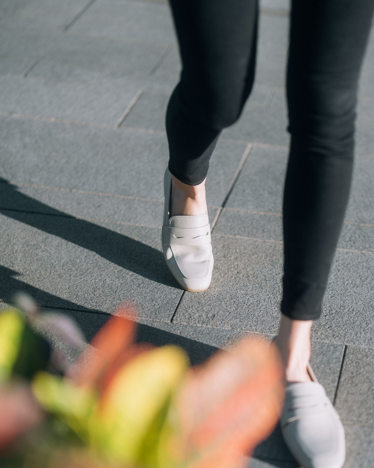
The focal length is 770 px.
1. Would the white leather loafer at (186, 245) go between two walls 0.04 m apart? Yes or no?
No
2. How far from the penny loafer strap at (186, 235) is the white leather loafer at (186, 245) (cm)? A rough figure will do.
2
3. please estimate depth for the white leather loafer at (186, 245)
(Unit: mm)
1346
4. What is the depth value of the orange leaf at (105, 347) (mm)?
643
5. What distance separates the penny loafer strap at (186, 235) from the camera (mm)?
1337
